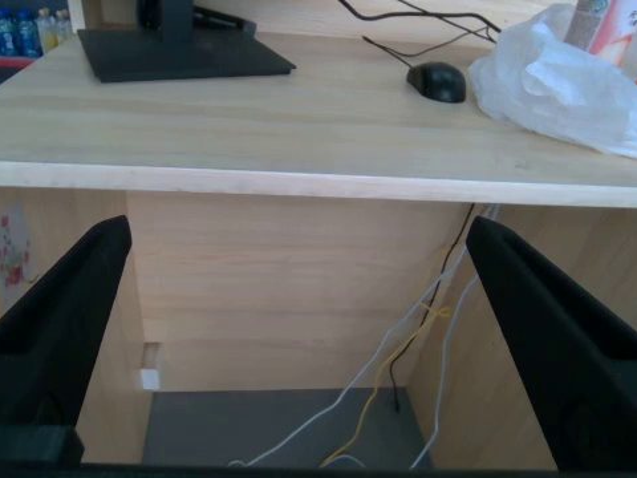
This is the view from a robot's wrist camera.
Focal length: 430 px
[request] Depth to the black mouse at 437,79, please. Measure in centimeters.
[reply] Around 48.9 cm.
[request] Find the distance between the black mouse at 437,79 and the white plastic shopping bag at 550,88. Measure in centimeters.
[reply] Just about 14.4 cm.
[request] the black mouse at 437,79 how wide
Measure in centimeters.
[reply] 6.2 cm wide.
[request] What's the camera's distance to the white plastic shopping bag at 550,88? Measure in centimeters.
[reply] Around 36.7 cm.
